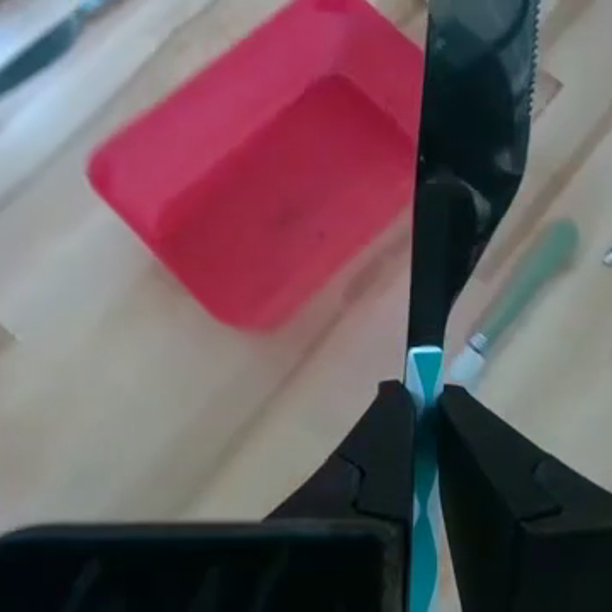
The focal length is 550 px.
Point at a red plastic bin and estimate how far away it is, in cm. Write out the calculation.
Pixel: (254, 177)
Edges: (163, 260), (404, 38)
Size in the image = sqrt((404 - 163)^2 + (260 - 38)^2) = 328 px
Actual size: about 19.6 cm
Distance from the camera = focal length * actual size / size in the image = 550 * 19.6 / 328 = 32.9 cm
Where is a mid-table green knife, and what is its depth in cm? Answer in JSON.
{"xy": [50, 48], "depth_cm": 37.0}
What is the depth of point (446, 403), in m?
0.095
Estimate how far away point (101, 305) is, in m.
0.331
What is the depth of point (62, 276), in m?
0.334
